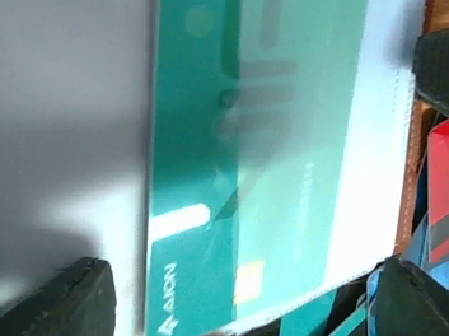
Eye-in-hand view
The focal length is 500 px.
[INFO] the teal credit card at (261, 33) vertical displacement from fingertip boresight, wrist camera: Up by 4.1 cm.
[INFO] lateral correction for the teal credit card at (261, 33): Right by 0.3 cm.
[INFO] the teal credit card at (261, 33) z-depth: 10.5 cm.
